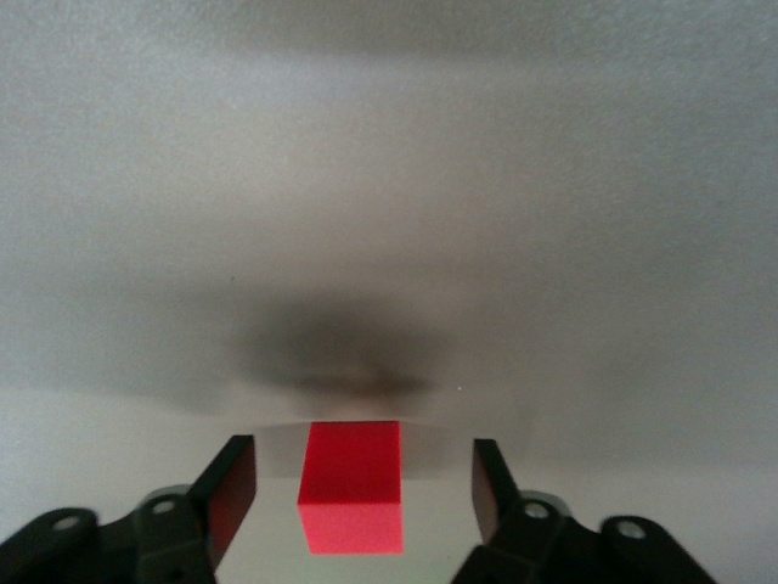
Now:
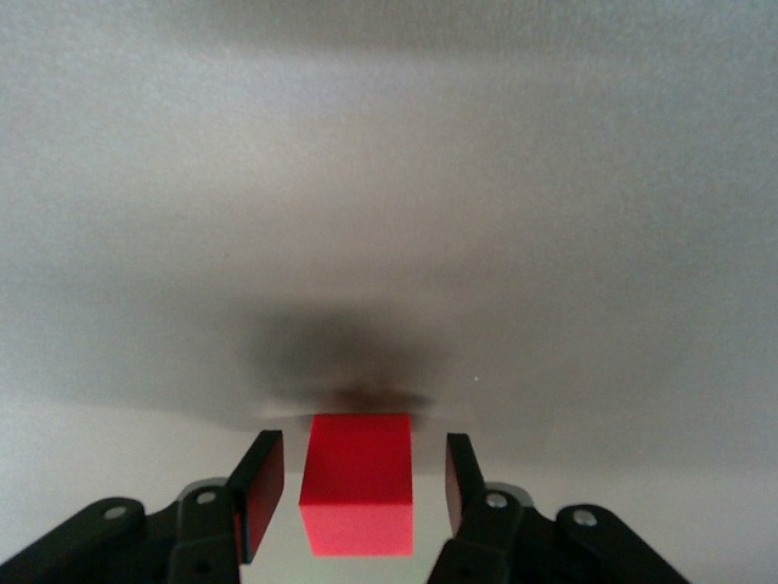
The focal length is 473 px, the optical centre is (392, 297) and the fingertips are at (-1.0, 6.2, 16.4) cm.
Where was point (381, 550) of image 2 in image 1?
[373, 548]
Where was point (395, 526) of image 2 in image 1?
[386, 524]
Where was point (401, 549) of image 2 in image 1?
[392, 547]
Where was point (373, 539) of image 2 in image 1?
[366, 537]
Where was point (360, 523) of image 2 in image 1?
[353, 522]
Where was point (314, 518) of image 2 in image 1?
[310, 517]
